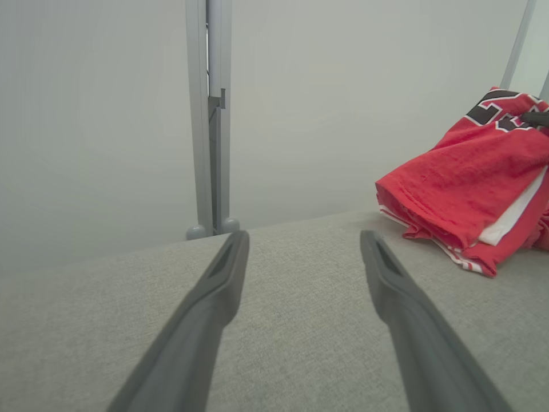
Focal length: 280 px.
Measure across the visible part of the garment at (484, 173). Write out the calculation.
Physical span ≈ 19.1 cm
Edge pixels: (449, 130), (547, 250)
Span in pixels = √((547 - 449)² + (250 - 130)²) = 155 px
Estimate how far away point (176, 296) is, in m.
0.209
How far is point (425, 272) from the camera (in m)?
0.268
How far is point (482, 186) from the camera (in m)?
0.311
